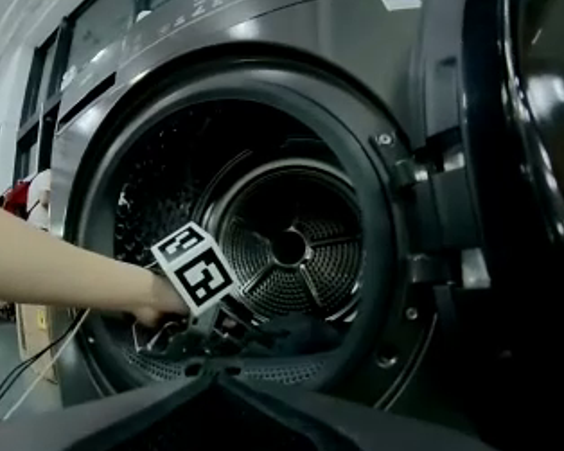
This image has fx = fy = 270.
Prompt: Tell me the distance from the viewpoint to the spot at pixel x=9, y=110.
Response: The estimated depth of the spot at pixel x=9, y=110 from the camera is 264.4 cm.

Prompt: Tell me the distance from the viewpoint to the spot at pixel x=363, y=51.
Response: The estimated depth of the spot at pixel x=363, y=51 from the camera is 23.0 cm.

Prompt: Tell me the distance from the viewpoint to the spot at pixel x=198, y=389.
Response: The estimated depth of the spot at pixel x=198, y=389 from the camera is 8.7 cm.

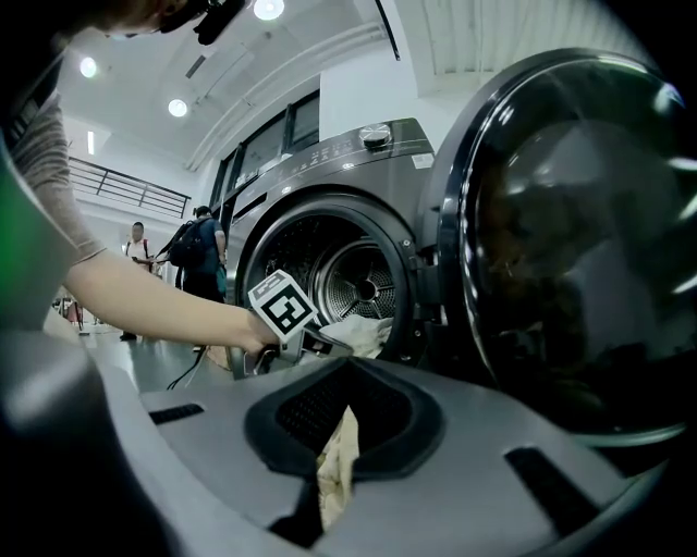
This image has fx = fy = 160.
Prompt: Tell me the distance from the viewpoint to the spot at pixel x=332, y=293.
Response: The estimated depth of the spot at pixel x=332, y=293 from the camera is 81.9 cm.

Prompt: Tell me the distance from the viewpoint to the spot at pixel x=414, y=218.
Response: The estimated depth of the spot at pixel x=414, y=218 from the camera is 24.0 cm.

Prompt: Tell me the distance from the viewpoint to the spot at pixel x=310, y=207.
Response: The estimated depth of the spot at pixel x=310, y=207 from the camera is 33.5 cm.

